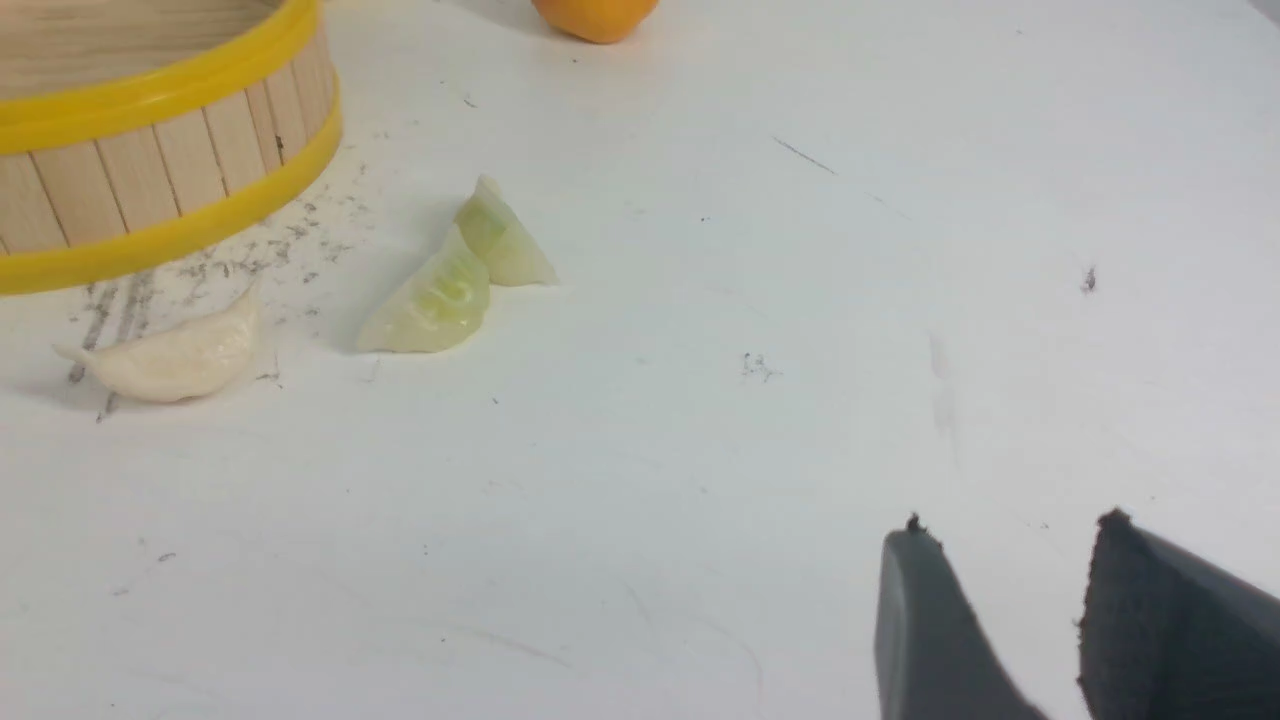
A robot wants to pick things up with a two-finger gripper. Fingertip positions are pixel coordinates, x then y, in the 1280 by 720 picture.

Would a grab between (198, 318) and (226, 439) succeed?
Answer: Yes

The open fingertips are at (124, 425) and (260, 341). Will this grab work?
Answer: No

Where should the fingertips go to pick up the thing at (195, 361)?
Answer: [[54, 396], [293, 329]]

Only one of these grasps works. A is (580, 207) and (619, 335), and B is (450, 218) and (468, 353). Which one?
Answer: B

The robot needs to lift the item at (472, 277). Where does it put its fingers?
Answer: [[403, 250], [548, 314]]

